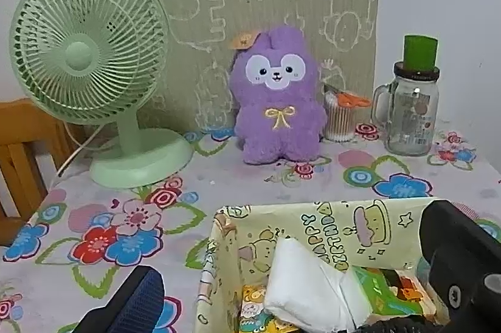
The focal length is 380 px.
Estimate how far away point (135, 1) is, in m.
0.361
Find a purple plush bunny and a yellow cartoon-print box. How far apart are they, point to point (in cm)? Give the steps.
Purple plush bunny: pixel (281, 119), depth ≈ 53.8 cm
Yellow cartoon-print box: pixel (376, 234), depth ≈ 31.9 cm
Difference across the image ≈ 15.9 cm
Depth difference = 53.8 - 31.9 = 21.9 cm
Total distance = √(difference across the image² + depth difference²) = √(15.9² + 21.9²) = 27.1 cm
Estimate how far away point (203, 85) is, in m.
0.634
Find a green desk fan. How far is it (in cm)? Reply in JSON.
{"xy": [88, 34], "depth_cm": 35.2}
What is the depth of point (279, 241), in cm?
30.5
